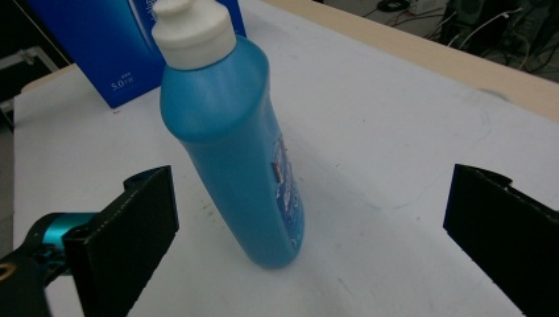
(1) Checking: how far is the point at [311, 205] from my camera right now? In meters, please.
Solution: That's 0.267 m.
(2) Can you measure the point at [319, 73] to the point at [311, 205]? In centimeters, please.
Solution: Close to 21.3 cm.
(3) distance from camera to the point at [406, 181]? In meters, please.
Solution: Estimated at 0.265 m.
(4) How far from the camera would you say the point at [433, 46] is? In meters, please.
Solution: Looks like 0.427 m.
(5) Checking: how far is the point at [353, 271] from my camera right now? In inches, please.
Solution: It's roughly 8.8 in from the lens.
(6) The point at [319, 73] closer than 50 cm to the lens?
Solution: yes
